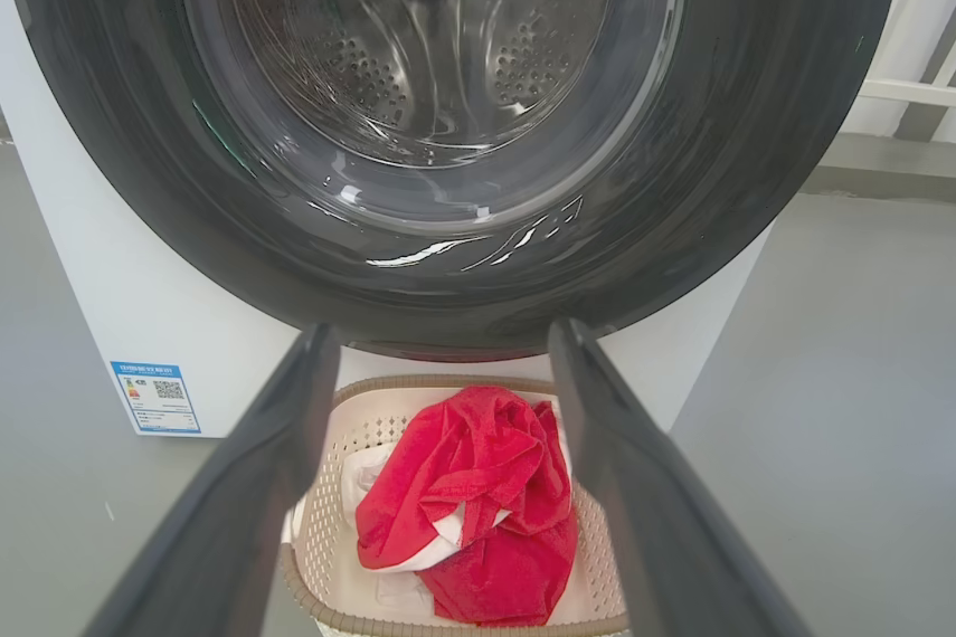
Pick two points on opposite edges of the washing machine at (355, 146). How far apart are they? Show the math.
Physical span ≈ 57.5 cm
Endpoints: (17, 146), (825, 146)
Span in the image = 825 - 17 = 808 px
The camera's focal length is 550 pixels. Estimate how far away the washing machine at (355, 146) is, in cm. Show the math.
Depth = focal length × physical span / span in the image = 550 × 57.5 / 808 = 39.1 cm
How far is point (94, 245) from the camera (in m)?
0.477
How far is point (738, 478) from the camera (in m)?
0.674
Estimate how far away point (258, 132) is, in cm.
42.1
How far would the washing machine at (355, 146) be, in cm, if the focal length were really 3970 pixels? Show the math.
Depth = focal length × physical span / span in the image = 3970 × 57.5 / 808 = 282.5 cm
